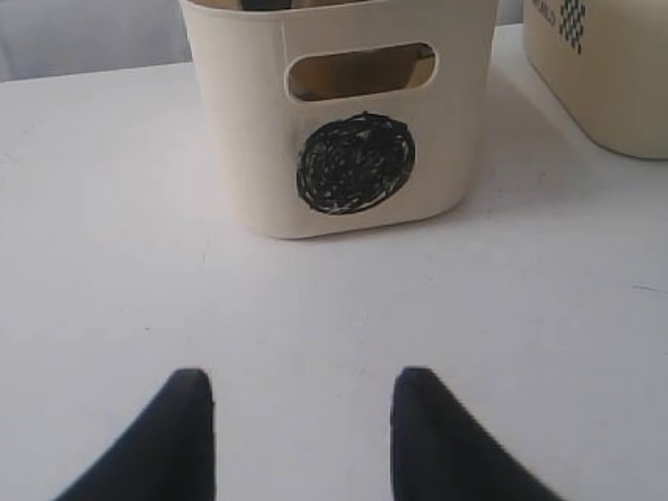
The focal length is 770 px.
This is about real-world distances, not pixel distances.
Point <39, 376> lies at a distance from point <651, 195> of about 0.368 meters.
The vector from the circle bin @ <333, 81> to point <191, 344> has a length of 0.154 meters.
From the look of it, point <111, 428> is 0.095 meters from the camera.
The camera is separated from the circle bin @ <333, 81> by 0.399 meters.
